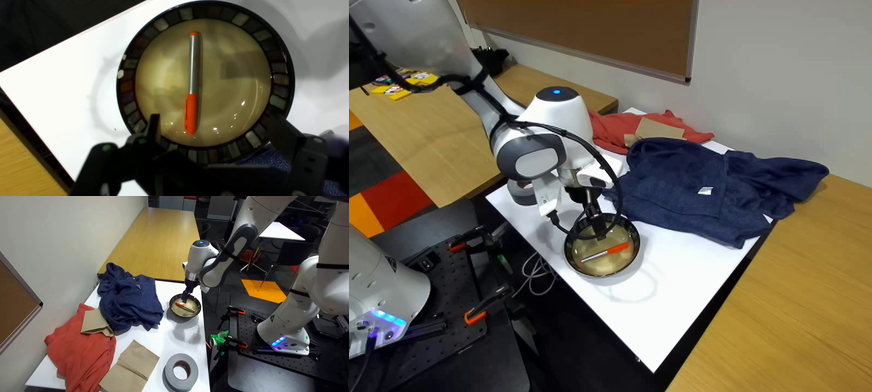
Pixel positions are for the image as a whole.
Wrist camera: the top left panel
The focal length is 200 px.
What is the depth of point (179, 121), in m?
0.288
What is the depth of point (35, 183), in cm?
35.5
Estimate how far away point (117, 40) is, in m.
0.267
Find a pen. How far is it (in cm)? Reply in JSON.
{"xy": [192, 78], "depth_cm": 26.6}
